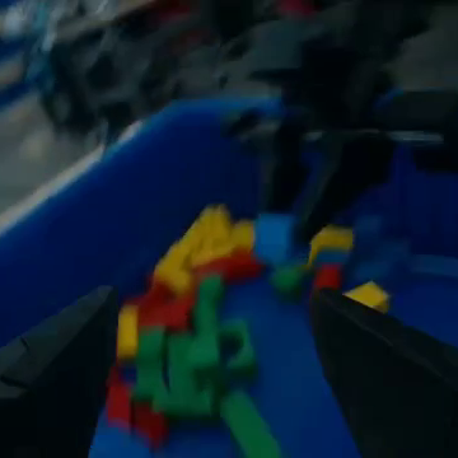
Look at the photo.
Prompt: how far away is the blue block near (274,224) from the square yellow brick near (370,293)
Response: 22 cm

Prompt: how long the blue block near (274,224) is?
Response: 4 cm

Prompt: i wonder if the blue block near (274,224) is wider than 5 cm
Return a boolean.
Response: false

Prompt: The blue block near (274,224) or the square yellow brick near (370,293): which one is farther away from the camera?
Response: the square yellow brick

